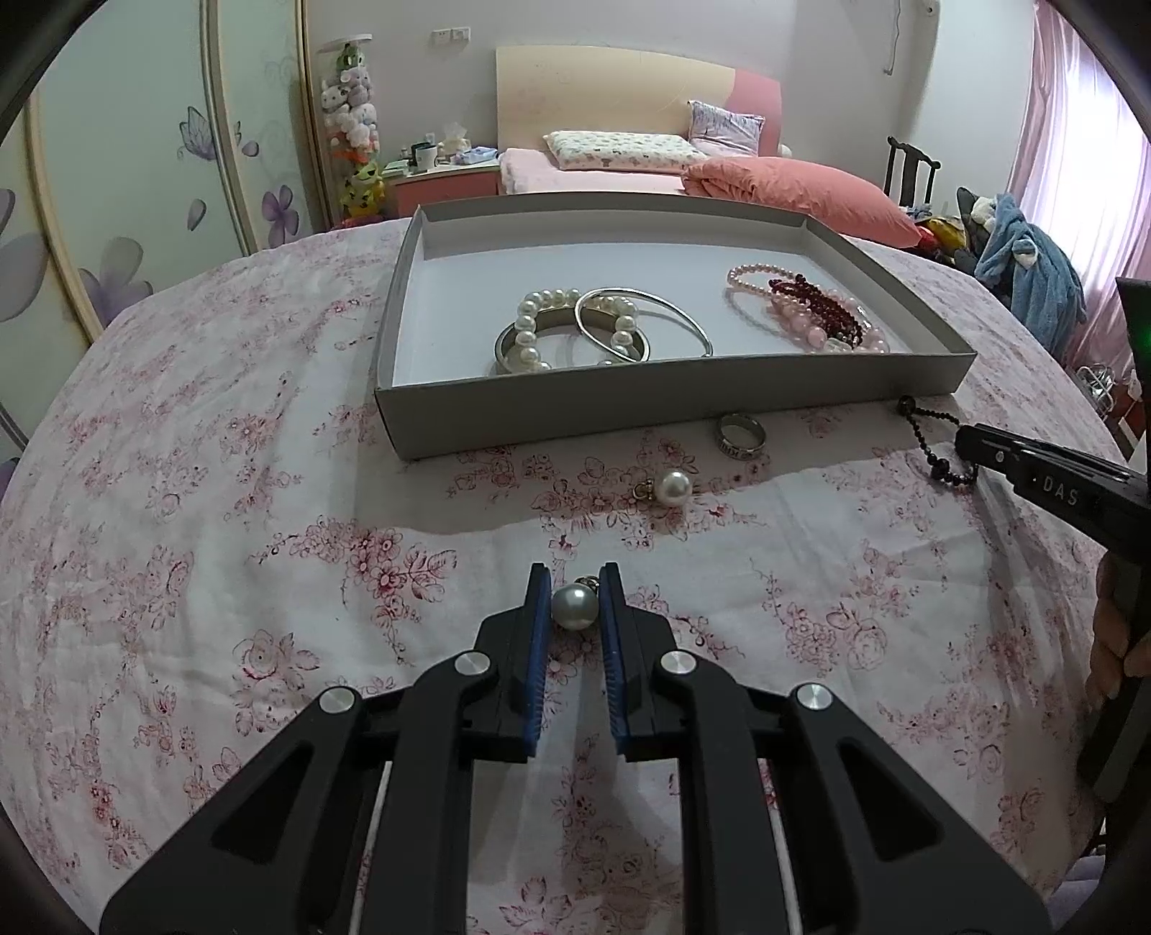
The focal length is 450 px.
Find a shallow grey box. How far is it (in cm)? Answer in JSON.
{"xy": [429, 417], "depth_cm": 14.4}
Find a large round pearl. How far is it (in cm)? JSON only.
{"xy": [573, 605], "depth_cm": 12.0}
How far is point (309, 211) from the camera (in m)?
1.52
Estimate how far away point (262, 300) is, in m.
0.25
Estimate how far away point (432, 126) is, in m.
1.55
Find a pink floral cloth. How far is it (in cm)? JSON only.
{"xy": [221, 544], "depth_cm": 12.8}
